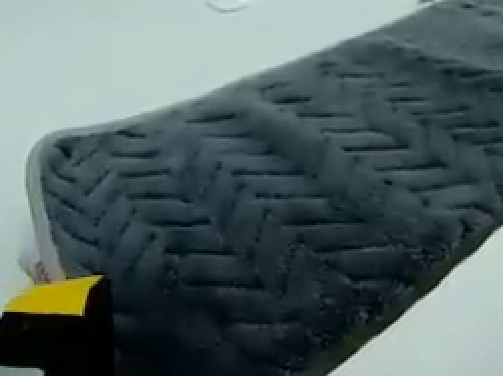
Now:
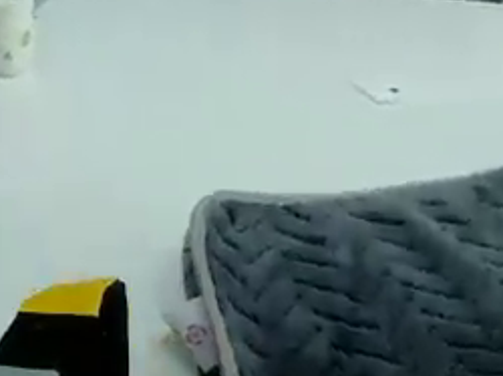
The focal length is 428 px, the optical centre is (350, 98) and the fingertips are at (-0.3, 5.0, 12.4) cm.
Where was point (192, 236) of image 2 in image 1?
[29, 180]
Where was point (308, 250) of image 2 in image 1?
[143, 164]
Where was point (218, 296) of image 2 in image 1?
[53, 229]
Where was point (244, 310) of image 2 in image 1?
[84, 238]
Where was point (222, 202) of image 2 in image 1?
[56, 141]
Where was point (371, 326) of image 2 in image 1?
[204, 223]
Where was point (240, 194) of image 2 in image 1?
[76, 130]
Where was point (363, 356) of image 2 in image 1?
[196, 255]
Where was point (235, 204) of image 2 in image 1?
[70, 140]
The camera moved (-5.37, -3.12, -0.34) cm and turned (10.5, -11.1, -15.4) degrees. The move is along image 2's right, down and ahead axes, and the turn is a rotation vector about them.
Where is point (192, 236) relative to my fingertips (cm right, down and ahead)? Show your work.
Match in image 1: (29, 180)
Lens distortion: too large to triangulate
Depth: about 17.8 cm
Right of the camera: about -7.2 cm
Down from the camera: about 6.3 cm
Offset = (right, down, depth) - fingertips = (-7.2, 6.3, 17.8) - (-0.3, 5.0, 12.4) = (-6.9, 1.3, 5.4) cm
Between the fingers? no
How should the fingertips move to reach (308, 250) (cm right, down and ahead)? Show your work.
Match in image 1: (143, 164)
Lens distortion: too large to triangulate
Depth: about 20.9 cm
Right of the camera: about -2.1 cm
Down from the camera: about 7.8 cm
Offset = (right, down, depth) - fingertips = (-2.1, 7.8, 20.9) - (-0.3, 5.0, 12.4) = (-1.8, 2.8, 8.5) cm
Between the fingers? no
